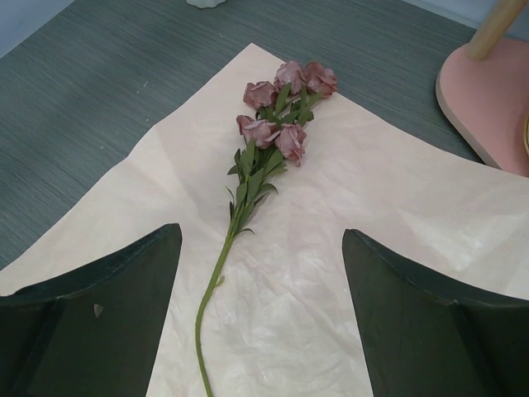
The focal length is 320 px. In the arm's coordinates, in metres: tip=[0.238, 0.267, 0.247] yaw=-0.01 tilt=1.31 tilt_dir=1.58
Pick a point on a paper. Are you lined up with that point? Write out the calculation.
Paper: at (279, 331)
Where the gripper would land if lowered straight down: (277, 302)
Error right in the picture ≈ 0.001 m
Error up in the picture ≈ -0.029 m
Picture right, in the arm's axes = (cos(yaw), sin(yaw)) = (cos(-0.01), sin(-0.01)) = (1.000, -0.010)
Picture up, in the arm's axes = (-sin(yaw), cos(yaw)) = (0.010, 1.000)
Move = error right × picture right + error up × picture up = 0.001 × (1.000, -0.010) + (-0.029) × (0.010, 1.000) = (0.001, -0.029) m
Target = tip + move = (0.238, 0.267) + (0.001, -0.029) = (0.239, 0.238) m
Length of the move = √(0.001² + (-0.029)²) = 0.029 m
Lined up (within 0.02 m)? 0.029 ≥ 0.02, so no
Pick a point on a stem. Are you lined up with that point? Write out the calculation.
Stem: at (230, 237)
Where the gripper would land if lowered straight down: (277, 302)
Error right in the picture ≈ -0.054 m
Error up in the picture ≈ 0.070 m
Picture right, in the arm's axes = (cos(yaw), sin(yaw)) = (cos(-0.01), sin(-0.01)) = (1.000, -0.010)
Picture up, in the arm's axes = (-sin(yaw), cos(yaw)) = (0.010, 1.000)
Move = error right × picture right + error up × picture up = -0.054 × (1.000, -0.010) + 0.070 × (0.010, 1.000) = (-0.053, 0.071) m
Target = tip + move = (0.238, 0.267) + (-0.053, 0.071) = (0.185, 0.338) m
Length of the move = √((-0.053)² + 0.071²) = 0.089 m
Lined up (within 0.02 m)? 0.089 ≥ 0.02, so no
